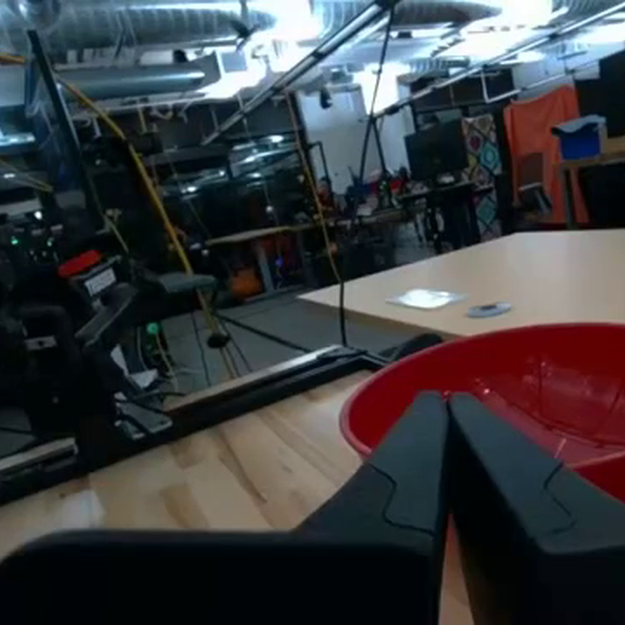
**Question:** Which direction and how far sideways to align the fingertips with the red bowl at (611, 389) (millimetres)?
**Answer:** 148mm right

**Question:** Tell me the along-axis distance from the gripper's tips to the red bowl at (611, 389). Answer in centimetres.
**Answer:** 25.5cm

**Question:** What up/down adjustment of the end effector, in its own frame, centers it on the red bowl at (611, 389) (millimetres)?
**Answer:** 132mm down

